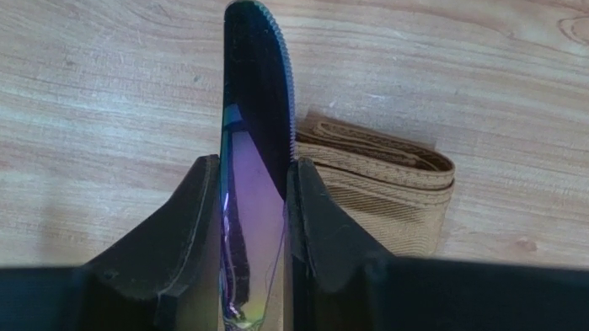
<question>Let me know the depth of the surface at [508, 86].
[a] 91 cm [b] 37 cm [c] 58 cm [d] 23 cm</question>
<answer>[d] 23 cm</answer>
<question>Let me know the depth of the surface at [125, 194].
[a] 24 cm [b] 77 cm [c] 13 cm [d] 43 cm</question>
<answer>[a] 24 cm</answer>
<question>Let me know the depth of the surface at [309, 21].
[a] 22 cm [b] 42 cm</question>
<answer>[a] 22 cm</answer>
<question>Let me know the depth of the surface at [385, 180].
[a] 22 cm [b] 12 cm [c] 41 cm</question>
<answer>[a] 22 cm</answer>
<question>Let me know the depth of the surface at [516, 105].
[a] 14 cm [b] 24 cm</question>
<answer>[b] 24 cm</answer>
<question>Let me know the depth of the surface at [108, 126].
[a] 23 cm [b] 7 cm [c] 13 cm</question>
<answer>[a] 23 cm</answer>
